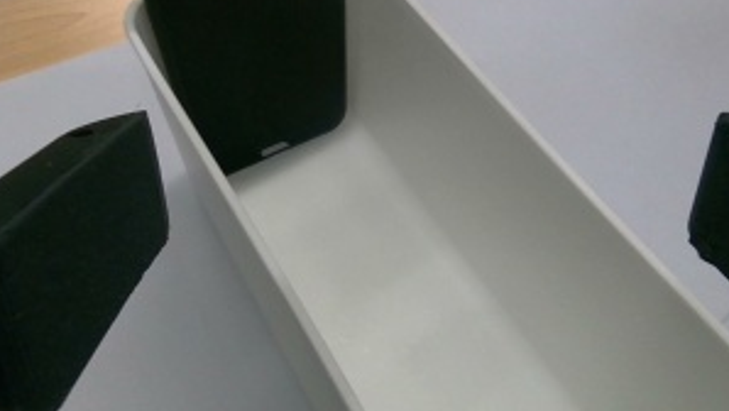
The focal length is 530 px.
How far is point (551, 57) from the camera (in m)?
0.334
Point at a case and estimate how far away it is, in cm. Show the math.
Position in the image: (236, 18)
Edges: (152, 28), (343, 25)
Span in the image = sqrt((343 - 152)**2 + (28 - 25)**2) = 191 px
Actual span ~ 7.8 cm
Depth = focal length * actual span / span in the image = 530 * 7.8 / 191 = 21.6 cm
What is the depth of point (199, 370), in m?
0.204
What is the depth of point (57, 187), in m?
0.064
